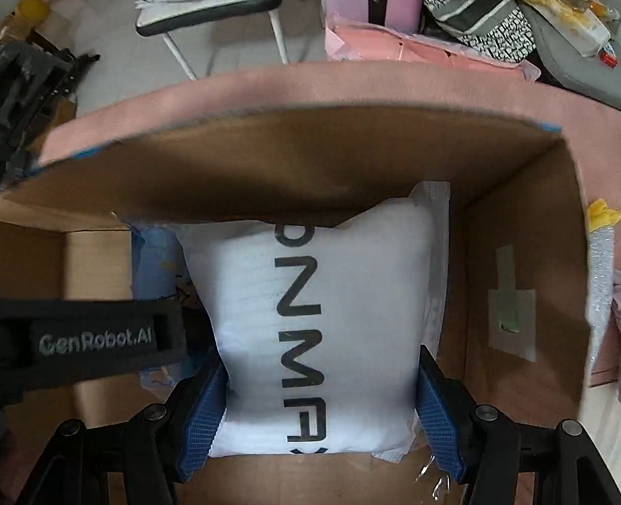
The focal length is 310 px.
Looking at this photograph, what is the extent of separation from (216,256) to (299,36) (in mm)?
1271

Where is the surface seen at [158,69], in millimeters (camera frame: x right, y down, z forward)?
(-695, -844, 1150)

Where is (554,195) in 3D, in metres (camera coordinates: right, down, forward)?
(0.087, -0.022, 0.087)

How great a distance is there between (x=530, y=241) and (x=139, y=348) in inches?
5.67

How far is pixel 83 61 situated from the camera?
117.0cm

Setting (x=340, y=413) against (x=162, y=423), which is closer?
(x=162, y=423)

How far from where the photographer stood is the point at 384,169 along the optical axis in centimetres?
12.7

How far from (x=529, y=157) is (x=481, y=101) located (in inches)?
1.57

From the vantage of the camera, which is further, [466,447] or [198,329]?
[198,329]

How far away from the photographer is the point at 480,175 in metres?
0.124

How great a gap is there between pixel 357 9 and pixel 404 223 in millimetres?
753

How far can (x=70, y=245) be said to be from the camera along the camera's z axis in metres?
0.223

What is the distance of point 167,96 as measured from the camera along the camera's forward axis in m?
0.088

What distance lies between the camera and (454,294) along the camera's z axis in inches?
6.94

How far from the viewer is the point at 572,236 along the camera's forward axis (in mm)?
77

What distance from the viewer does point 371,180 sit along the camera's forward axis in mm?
142

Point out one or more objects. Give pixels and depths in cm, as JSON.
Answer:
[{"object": "cardboard box", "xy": [521, 238], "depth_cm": 11.3}, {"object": "white packet", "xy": [322, 325], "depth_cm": 9.9}]

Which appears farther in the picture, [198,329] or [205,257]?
[198,329]
